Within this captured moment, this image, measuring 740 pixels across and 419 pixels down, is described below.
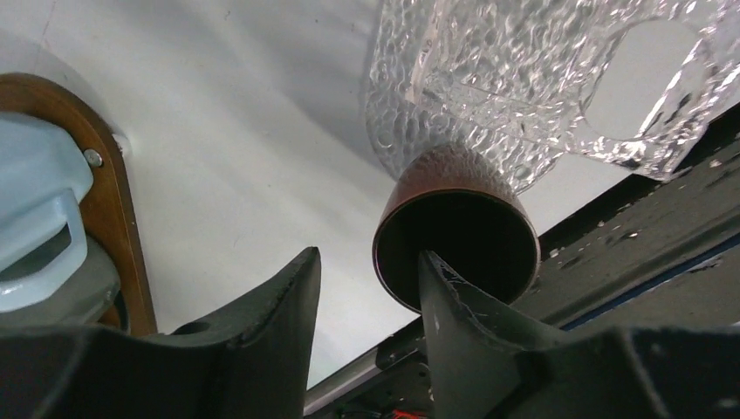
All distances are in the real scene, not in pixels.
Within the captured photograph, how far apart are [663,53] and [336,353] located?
0.304 meters

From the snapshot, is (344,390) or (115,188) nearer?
(115,188)

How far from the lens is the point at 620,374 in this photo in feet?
0.110

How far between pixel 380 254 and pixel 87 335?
129 millimetres

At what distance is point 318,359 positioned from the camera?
1.093ft

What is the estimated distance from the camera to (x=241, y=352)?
0.062 meters

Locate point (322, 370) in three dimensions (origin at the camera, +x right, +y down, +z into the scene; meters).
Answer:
(-0.046, 0.146, 0.341)

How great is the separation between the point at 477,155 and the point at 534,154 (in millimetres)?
41

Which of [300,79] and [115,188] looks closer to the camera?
[300,79]

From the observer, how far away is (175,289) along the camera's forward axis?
12.47 inches

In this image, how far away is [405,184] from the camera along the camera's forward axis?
0.534 feet

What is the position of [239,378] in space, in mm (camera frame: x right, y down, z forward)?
(-22, 28, 62)

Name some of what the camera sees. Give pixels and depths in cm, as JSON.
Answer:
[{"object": "light blue mug", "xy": [35, 193], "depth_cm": 19.2}]

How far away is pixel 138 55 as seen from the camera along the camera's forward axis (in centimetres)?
22.4

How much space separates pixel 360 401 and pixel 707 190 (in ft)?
0.983

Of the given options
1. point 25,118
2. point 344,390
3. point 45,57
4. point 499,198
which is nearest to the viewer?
point 499,198

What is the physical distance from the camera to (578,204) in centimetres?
22.9

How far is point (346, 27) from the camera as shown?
0.200 m
